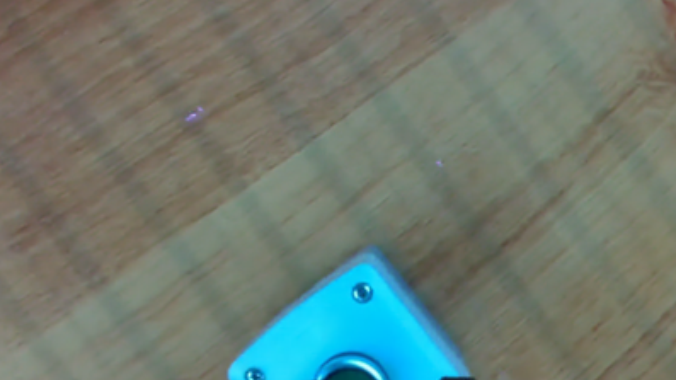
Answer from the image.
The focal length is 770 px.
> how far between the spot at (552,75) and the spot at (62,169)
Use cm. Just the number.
23.6
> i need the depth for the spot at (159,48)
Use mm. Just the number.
369
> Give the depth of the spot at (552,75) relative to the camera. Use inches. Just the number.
14.0
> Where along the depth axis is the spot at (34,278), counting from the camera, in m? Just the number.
0.378
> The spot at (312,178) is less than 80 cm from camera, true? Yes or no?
Yes.
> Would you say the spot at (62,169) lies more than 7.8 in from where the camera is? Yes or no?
Yes.
